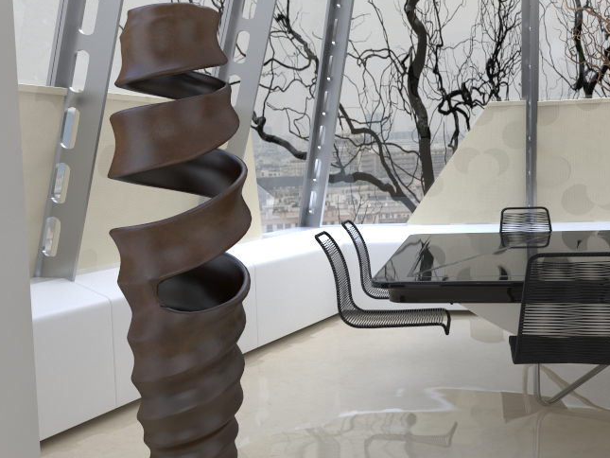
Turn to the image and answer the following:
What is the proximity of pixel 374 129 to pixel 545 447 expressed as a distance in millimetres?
4018

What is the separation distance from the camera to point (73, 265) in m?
4.39

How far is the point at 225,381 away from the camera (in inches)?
112

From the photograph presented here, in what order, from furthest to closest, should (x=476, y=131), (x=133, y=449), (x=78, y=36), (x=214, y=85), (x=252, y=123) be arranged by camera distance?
(x=476, y=131), (x=252, y=123), (x=78, y=36), (x=133, y=449), (x=214, y=85)

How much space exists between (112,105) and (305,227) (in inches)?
124

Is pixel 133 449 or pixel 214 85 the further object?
pixel 133 449

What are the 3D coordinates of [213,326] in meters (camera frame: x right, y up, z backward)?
(-0.31, -0.33, -2.78)

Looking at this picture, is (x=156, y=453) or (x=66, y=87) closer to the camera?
(x=156, y=453)

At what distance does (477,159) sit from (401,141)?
66 centimetres

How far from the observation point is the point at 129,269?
2.78 m

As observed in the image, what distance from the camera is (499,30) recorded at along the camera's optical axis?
681 cm

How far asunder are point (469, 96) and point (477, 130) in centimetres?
28

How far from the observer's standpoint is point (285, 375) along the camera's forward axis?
517 centimetres

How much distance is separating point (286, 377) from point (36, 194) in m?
1.86

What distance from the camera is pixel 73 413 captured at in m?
4.06

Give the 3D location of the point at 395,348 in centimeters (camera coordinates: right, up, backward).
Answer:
(63, -83, -581)

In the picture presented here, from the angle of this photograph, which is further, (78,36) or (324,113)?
(324,113)

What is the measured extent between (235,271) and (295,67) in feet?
12.8

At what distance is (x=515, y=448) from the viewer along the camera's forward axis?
373 centimetres

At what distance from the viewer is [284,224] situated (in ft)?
24.0

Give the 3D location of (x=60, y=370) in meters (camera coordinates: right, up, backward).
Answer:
(-1.17, -0.68, -3.97)

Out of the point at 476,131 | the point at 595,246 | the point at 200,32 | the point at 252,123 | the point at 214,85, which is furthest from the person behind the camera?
the point at 476,131

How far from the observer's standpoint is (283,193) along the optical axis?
281 inches
